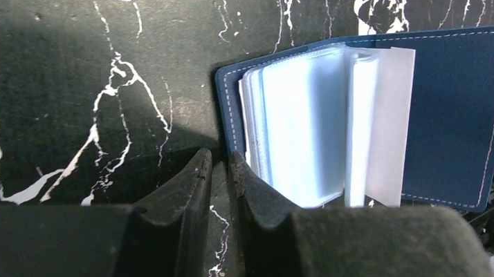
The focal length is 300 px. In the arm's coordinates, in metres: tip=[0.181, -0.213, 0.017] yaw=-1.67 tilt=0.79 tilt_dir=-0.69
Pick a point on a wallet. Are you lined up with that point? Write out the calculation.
Wallet: pixel (461, 117)
Spot straight below the gripper: (214, 153)
Gap right in the image ~ 0.110 m
Gap up in the image ~ 0.019 m
Image right, in the arm's axes = (cos(yaw), sin(yaw)) = (cos(-1.67), sin(-1.67)) = (-0.099, -0.995)
Image up, in the arm's axes = (-sin(yaw), cos(yaw)) = (0.995, -0.099)
Move = gap right * image right + gap up * image up = 0.110 * (-0.099, -0.995) + 0.019 * (0.995, -0.099) = (0.008, -0.111) m
Goal = tip + move = (0.181, -0.213) + (0.008, -0.111) = (0.189, -0.324) m
Distance to move = sqrt(0.008**2 + (-0.111)**2) = 0.111 m
Lined up (within 0.02 m)? 0.111 >= 0.02, so no
